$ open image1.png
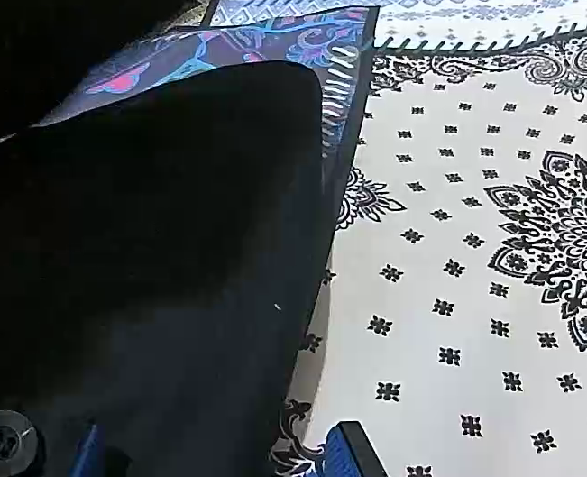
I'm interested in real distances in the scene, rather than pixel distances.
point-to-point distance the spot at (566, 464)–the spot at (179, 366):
11 centimetres
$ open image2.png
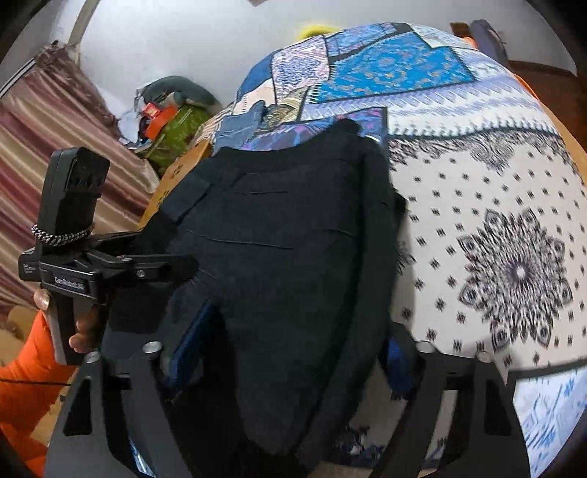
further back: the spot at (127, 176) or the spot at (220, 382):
the spot at (127, 176)
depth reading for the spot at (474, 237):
12 centimetres
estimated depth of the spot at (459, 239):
12 centimetres
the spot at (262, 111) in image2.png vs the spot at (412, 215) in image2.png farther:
the spot at (262, 111) in image2.png
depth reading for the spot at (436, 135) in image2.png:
17 centimetres
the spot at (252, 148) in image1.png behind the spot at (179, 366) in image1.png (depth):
7 centimetres
